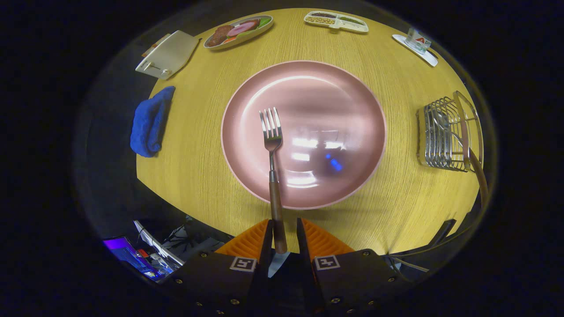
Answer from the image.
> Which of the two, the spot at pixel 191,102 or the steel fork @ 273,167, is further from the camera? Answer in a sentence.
Of the two, the spot at pixel 191,102 and the steel fork @ 273,167, the farther is the spot at pixel 191,102.
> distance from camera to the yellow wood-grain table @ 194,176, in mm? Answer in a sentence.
The z-distance from the camera to the yellow wood-grain table @ 194,176 is 227 millimeters.
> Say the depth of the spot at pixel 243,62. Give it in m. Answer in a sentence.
The distance from the camera to the spot at pixel 243,62 is 0.206 meters.
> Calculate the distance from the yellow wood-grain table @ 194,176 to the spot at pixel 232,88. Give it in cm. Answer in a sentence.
The yellow wood-grain table @ 194,176 and the spot at pixel 232,88 are 19.9 centimeters apart.
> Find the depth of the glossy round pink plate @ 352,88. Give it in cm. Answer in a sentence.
The depth of the glossy round pink plate @ 352,88 is 14.6 centimeters.
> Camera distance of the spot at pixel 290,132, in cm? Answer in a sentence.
The distance from the camera to the spot at pixel 290,132 is 17.8 centimeters.
